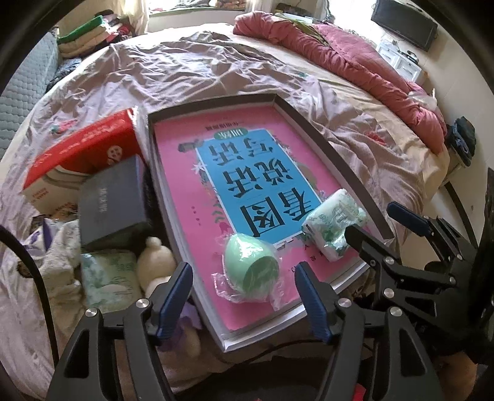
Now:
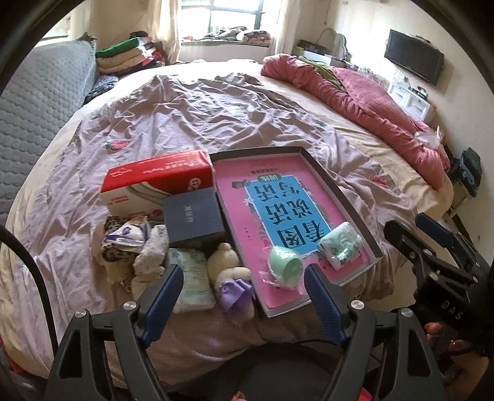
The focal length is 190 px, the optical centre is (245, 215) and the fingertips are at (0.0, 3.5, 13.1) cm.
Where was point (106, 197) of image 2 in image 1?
[29, 194]
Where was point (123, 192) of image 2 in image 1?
[41, 184]
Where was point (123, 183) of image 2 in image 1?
[40, 172]
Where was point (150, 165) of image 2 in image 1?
[69, 142]
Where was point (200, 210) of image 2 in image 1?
[117, 192]
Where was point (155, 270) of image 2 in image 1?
[62, 290]
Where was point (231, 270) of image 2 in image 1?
[162, 280]
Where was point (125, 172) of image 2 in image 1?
[45, 159]
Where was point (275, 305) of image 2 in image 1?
[238, 326]
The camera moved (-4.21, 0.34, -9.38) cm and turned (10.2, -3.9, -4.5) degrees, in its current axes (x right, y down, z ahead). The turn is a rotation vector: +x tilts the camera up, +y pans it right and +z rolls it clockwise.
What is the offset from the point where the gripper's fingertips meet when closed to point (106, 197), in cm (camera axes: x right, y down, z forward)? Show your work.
Match in image 1: (29, 194)
Lens distortion: too large to triangulate
Depth by eye ≈ 22.1 cm
Right of the camera ≈ -20.1 cm
Down from the camera ≈ -2.6 cm
Offset = (right, down, depth) − fingertips = (-20.1, -2.6, 22.1) − (0.0, 3.5, 13.1) = (-20.1, -6.1, 9.0) cm
If I closed now, would that point be between the fingertips? no
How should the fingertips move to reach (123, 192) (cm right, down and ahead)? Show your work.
Match in image 1: (41, 184)
Lens distortion: too large to triangulate
Depth by eye ≈ 22.6 cm
Right of the camera ≈ -17.2 cm
Down from the camera ≈ -3.3 cm
Offset = (right, down, depth) − fingertips = (-17.2, -3.3, 22.6) − (0.0, 3.5, 13.1) = (-17.2, -6.8, 9.5) cm
If I closed now, would that point be between the fingertips? no
